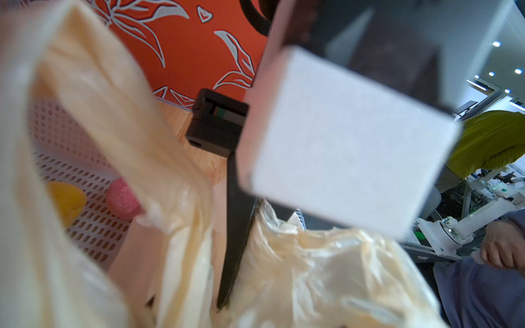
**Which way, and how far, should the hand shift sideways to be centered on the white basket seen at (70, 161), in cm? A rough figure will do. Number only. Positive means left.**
37

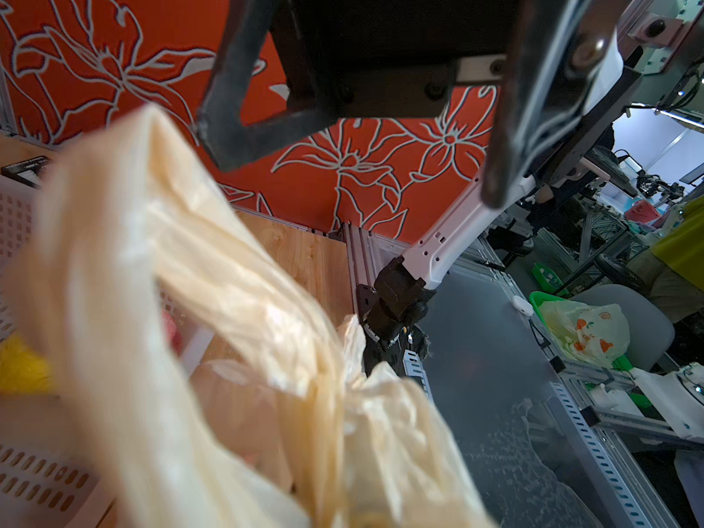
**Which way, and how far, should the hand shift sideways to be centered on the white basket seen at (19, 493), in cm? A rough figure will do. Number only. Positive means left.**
27

